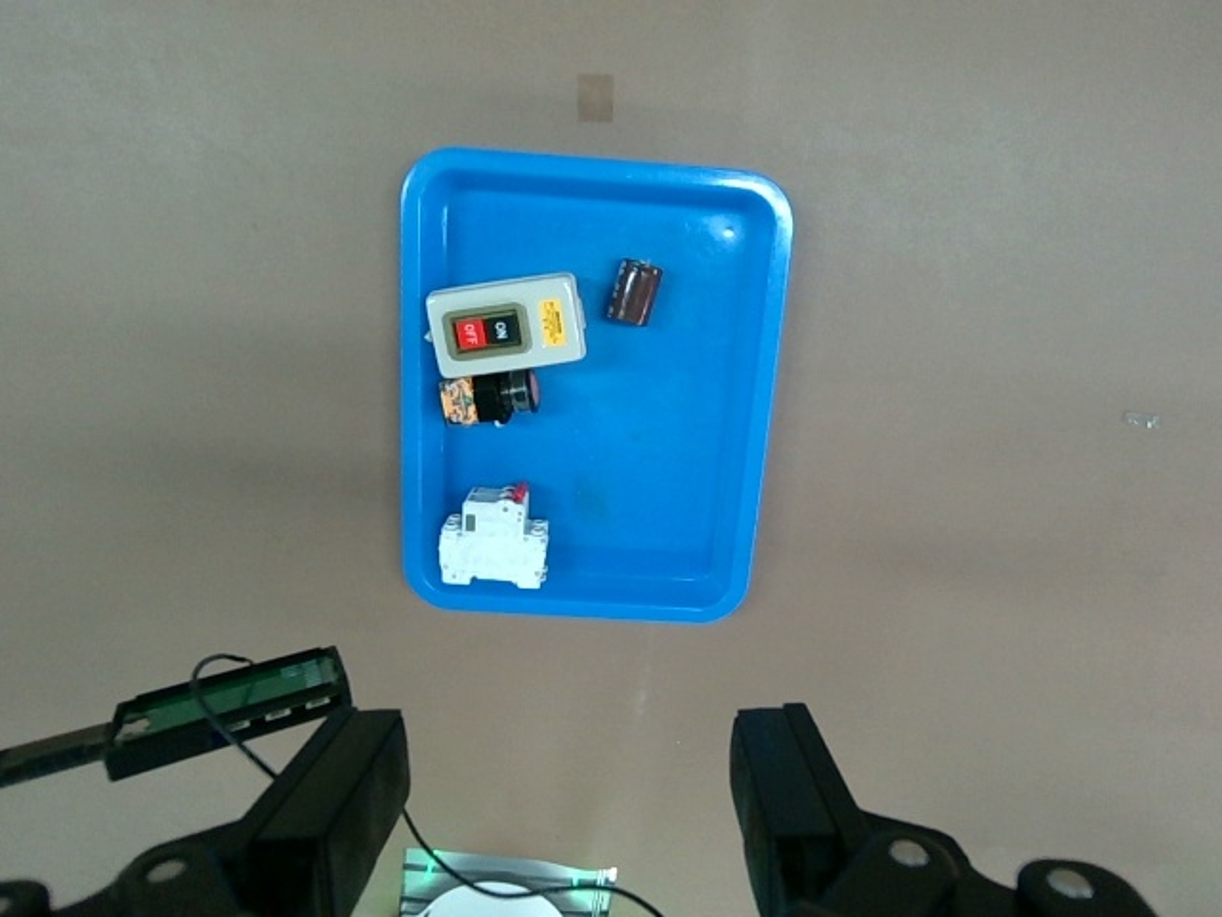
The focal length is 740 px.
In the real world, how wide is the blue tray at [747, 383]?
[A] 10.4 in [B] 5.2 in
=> [A] 10.4 in
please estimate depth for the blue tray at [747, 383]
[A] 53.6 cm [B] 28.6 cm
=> [A] 53.6 cm
